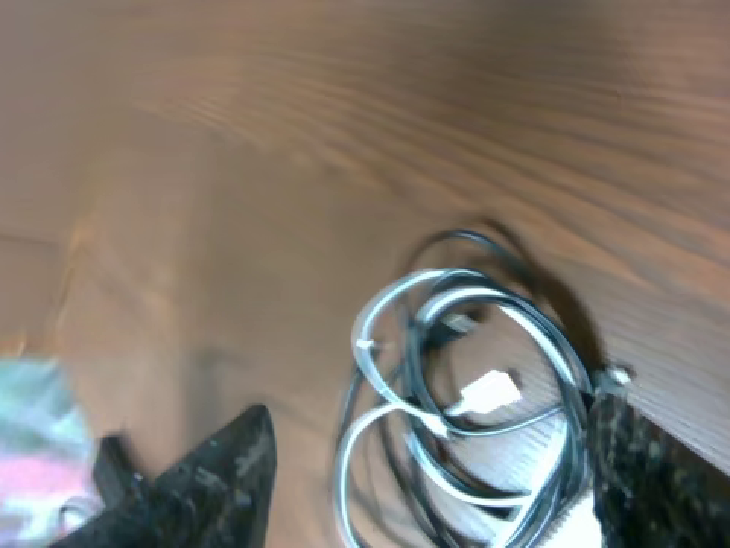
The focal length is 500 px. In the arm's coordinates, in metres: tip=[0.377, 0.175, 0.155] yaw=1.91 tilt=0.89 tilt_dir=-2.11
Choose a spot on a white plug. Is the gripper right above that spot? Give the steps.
White plug: at (491, 393)
Going straight down, the gripper lands at: (648, 409)
Error right in the picture: about -0.083 m
Error up in the picture: about 0.005 m
Picture right, in the arm's axes = (cos(yaw), sin(yaw)) = (cos(1.91), sin(1.91)) = (-0.333, 0.943)
Picture up, in the arm's axes = (-sin(yaw), cos(yaw)) = (-0.943, -0.333)
Move = error right * picture right + error up * picture up = -0.083 * (-0.333, 0.943) + 0.005 * (-0.943, -0.333) = (0.023, -0.080) m
New position = tip + move = (0.377, 0.175) + (0.023, -0.080) = (0.400, 0.095) m
Distance to move = sqrt(0.023^2 + (-0.080)^2) = 0.083 m
Lined up (within 0.02 m)? 0.083 >= 0.02, so no
